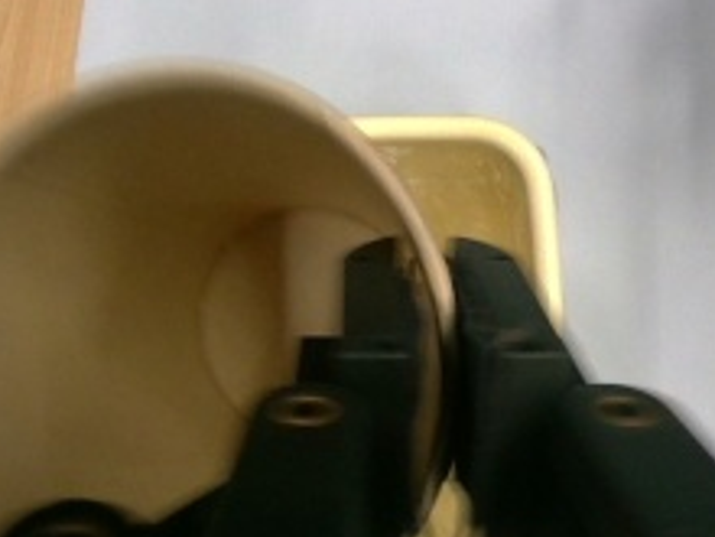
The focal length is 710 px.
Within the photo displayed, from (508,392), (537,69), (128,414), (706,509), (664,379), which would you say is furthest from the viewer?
(537,69)

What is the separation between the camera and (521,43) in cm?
39.0

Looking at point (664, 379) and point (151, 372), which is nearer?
point (151, 372)

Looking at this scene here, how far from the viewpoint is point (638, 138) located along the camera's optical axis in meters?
0.371

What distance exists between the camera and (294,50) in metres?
0.410

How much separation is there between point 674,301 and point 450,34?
7.39 inches

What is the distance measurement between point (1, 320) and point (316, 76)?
0.307m

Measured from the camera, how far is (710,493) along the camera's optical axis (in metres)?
0.060

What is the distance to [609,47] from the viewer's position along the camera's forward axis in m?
0.382

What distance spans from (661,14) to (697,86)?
0.045 meters

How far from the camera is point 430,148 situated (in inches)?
9.49

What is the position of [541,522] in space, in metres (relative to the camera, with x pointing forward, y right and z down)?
(0.080, 0.021, 0.029)

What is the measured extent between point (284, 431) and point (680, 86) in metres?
0.369

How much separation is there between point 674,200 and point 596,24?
10.6 centimetres

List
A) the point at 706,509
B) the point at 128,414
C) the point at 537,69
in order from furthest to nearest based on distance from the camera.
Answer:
the point at 537,69
the point at 128,414
the point at 706,509

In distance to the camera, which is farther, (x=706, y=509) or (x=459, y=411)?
(x=459, y=411)

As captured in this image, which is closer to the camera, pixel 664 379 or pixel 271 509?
pixel 271 509

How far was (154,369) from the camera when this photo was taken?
0.164 m

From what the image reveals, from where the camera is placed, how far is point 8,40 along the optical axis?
1.533 ft

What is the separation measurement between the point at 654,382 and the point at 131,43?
0.352 m

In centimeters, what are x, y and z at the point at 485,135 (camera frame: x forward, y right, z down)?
(23.1, 4.2, -4.3)

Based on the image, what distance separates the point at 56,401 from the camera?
0.442 feet

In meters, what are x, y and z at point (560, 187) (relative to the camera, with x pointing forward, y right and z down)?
(0.372, 0.107, -0.043)
